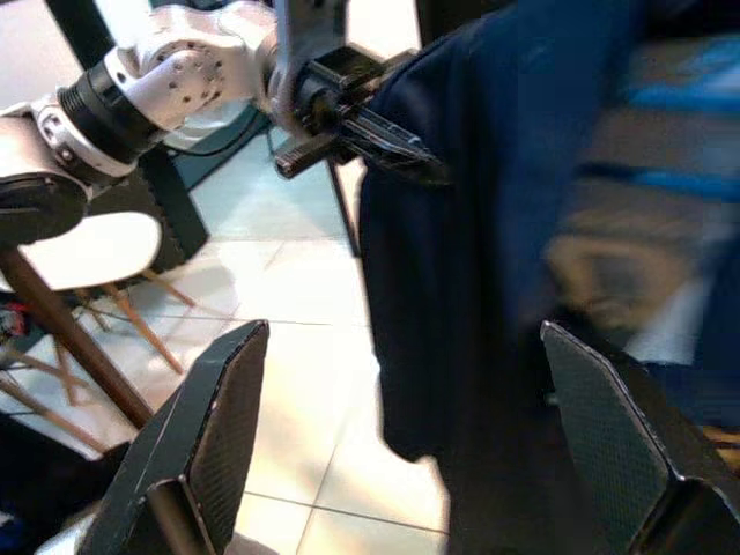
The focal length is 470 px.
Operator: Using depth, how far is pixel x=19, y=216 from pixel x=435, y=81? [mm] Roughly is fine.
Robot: ~264 mm
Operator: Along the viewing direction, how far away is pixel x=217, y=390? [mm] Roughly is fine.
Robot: ~81 mm
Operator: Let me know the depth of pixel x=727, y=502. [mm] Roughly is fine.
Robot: ~61 mm
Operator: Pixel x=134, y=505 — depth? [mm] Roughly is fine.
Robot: ~64 mm
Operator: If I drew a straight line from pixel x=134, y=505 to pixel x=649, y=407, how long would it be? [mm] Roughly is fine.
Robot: ~79 mm
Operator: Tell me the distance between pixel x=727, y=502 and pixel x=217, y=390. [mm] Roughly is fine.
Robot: ~76 mm
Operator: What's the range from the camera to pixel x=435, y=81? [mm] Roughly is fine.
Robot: ~215 mm
